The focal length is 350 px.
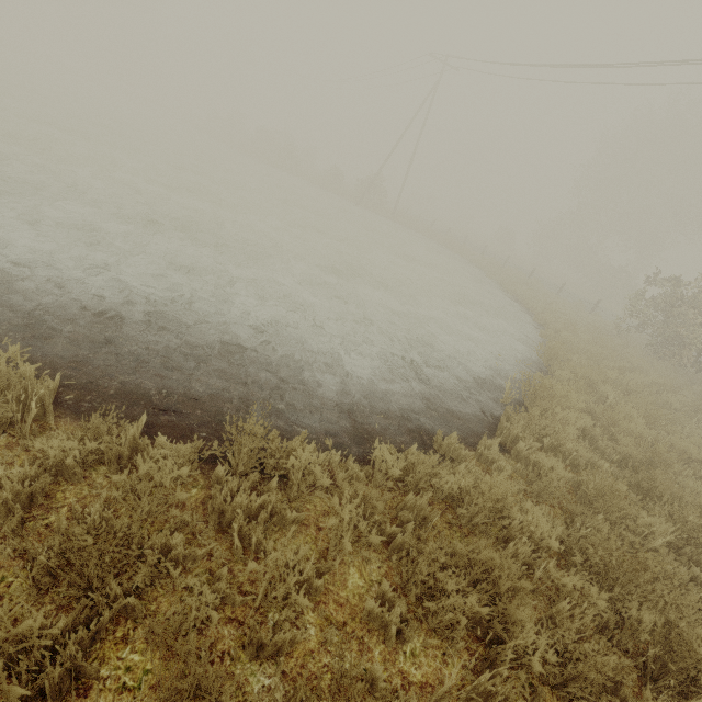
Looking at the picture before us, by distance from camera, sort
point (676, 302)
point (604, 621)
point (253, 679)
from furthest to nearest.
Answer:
1. point (676, 302)
2. point (604, 621)
3. point (253, 679)

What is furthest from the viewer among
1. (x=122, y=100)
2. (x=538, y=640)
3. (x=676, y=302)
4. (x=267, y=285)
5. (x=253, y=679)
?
(x=122, y=100)

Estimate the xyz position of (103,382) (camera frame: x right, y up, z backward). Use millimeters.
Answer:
(-2638, -333, -3744)

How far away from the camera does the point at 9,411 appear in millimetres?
2791

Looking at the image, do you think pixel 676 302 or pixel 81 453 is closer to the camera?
pixel 81 453

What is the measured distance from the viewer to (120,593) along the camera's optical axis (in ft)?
6.70

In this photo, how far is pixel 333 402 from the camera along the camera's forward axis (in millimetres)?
4938

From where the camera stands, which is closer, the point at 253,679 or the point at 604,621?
the point at 253,679

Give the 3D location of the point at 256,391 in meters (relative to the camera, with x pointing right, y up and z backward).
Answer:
(-1.23, -0.52, -4.54)

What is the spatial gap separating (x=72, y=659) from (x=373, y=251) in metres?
16.4

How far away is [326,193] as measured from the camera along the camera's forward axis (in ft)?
106

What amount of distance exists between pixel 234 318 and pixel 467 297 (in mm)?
11391

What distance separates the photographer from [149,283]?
6137 millimetres

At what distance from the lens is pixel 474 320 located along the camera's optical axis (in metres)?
11.9

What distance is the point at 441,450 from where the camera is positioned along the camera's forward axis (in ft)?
15.5

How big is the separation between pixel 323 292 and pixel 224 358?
461cm

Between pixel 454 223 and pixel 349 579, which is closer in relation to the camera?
pixel 349 579

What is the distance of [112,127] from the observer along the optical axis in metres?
22.4

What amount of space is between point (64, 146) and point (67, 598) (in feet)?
55.5

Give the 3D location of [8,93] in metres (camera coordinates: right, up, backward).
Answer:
(-19.41, 14.56, -19.88)

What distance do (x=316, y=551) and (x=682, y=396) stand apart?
12.0 m

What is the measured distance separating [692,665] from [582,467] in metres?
3.06

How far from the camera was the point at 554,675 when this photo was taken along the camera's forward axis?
8.86 ft
